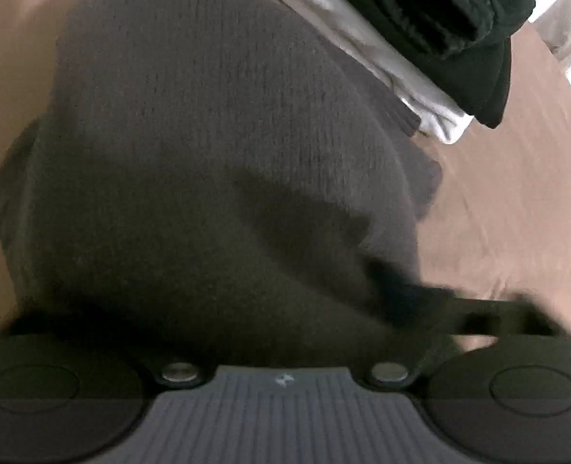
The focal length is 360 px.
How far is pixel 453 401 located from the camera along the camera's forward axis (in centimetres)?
5.4

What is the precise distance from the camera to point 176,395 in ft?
0.193

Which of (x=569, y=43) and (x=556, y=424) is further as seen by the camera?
(x=569, y=43)

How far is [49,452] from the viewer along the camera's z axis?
0.134 ft

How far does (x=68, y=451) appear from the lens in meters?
0.043

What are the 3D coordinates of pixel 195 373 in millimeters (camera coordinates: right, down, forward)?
(-17, 28, 65)

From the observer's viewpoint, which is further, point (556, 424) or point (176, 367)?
point (176, 367)

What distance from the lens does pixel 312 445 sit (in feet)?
0.161

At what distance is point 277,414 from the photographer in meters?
0.055

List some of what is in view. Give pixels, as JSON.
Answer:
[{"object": "dark grey knit sweater", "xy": [206, 157]}, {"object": "brown bedsheet", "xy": [517, 201]}]

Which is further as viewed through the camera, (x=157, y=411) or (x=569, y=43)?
(x=569, y=43)

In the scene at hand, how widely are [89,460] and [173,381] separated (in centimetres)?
2.4

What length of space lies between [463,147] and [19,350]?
1.181ft

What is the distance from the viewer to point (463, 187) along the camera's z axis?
0.302 m

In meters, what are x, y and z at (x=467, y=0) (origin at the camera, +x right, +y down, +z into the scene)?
(0.127, -0.156, 0.186)

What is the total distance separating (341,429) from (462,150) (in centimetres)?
32.5

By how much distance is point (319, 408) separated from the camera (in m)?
0.057
